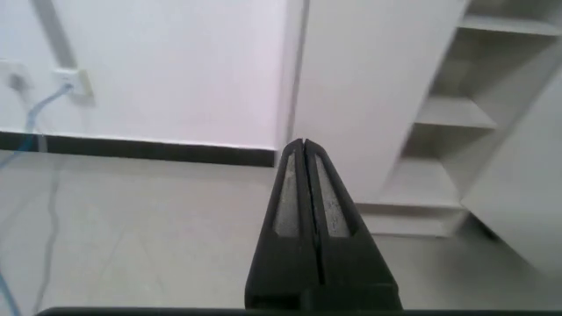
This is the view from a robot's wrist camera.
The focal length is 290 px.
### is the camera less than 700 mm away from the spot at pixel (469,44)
Yes.

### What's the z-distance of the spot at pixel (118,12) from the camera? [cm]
About 47 cm.

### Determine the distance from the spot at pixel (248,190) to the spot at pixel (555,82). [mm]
About 519 mm.

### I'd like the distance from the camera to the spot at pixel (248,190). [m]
About 0.62 m.

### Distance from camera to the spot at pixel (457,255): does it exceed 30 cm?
Yes.

